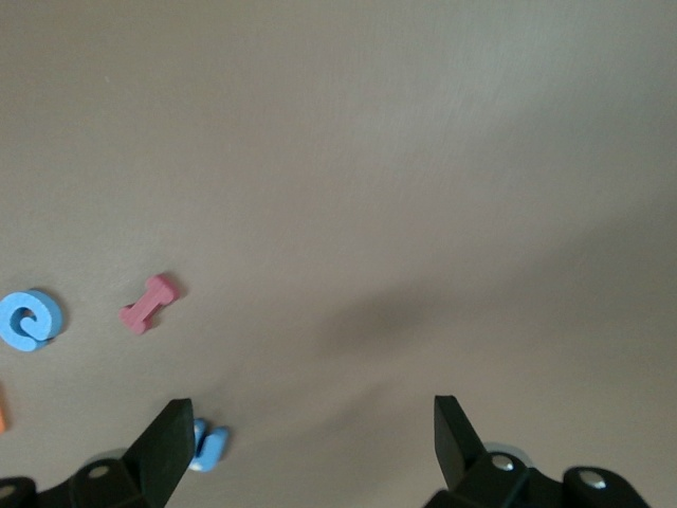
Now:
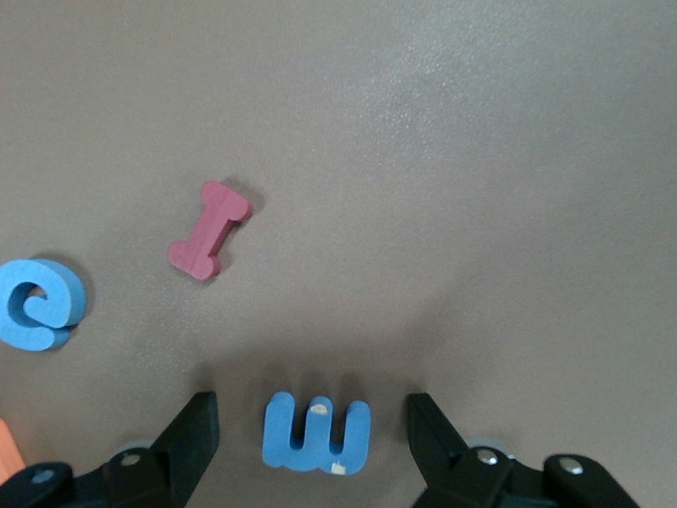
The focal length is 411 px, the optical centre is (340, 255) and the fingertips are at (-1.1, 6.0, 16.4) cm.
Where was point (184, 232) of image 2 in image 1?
[133, 298]
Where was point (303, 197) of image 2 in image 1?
[215, 293]
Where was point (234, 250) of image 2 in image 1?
[163, 316]
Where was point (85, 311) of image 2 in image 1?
[59, 331]
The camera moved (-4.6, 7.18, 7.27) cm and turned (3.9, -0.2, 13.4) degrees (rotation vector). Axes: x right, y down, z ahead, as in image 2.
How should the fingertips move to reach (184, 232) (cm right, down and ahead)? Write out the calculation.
Same point in image 1: (133, 298)
Lens distortion: small
Without the rotation = (133, 298) rotated by (-3.9, 0.2, -13.4) degrees = (151, 374)
Parallax in y = 374 - 232 = 142 px
Pixels from centre = 374 - 255 = 119 px
Depth = (focal length · move down - pixels from centre · move ahead) / parallax = (411 · 7.18 - 119 · 7.27) / 142 = (2950.98 - 865.13) / 142 = 2085.85 / 142 = 14.7 cm
Right of the camera = (x - centre x) · depth / focal length = (184 - 340) · 14.7 / 411 = -5.6 cm
Down from the camera = (y - centre y) · depth / focal length = (232 - 255) · 14.7 / 411 = -0.8 cm
Offset = (right, down, depth) - fingertips = (-5.6, -0.8, 14.7) - (-1.1, 6.0, 16.4) = (-4.5, -6.8, -1.7) cm
Between the fingers? no
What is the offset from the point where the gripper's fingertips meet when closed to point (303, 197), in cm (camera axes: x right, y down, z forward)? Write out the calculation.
Same point in image 1: (215, 293)
Lens distortion: small
Without the rotation = (215, 293) rotated by (-3.9, 0.2, -13.4) degrees = (231, 349)
Parallax in y = 349 - 197 = 152 px
Pixels from centre = 349 - 255 = 94 px
Depth = (focal length · move down - pixels from centre · move ahead) / parallax = (411 · 7.18 - 94 · 7.27) / 152 = (2950.98 - 683.38) / 152 = 2267.6 / 152 = 14.9 cm
Right of the camera = (x - centre x) · depth / focal length = (303 - 340) · 14.9 / 411 = -1.3 cm
Down from the camera = (y - centre y) · depth / focal length = (197 - 255) · 14.9 / 411 = -2.1 cm
Offset = (right, down, depth) - fingertips = (-1.3, -2.1, 14.9) - (-1.1, 6.0, 16.4) = (-0.2, -8.1, -1.5) cm
Between the fingers? no
